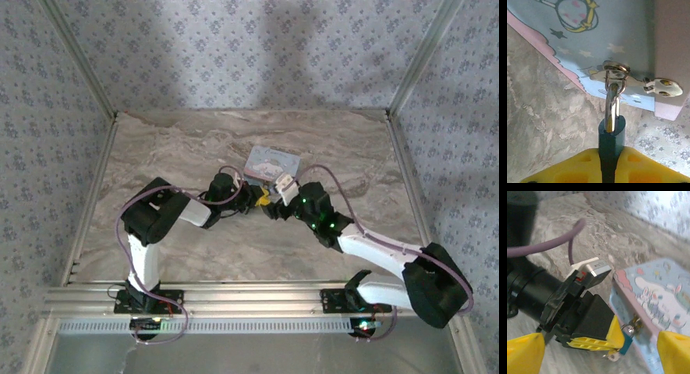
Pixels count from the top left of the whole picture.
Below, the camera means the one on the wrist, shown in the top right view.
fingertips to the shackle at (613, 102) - 3 centimeters
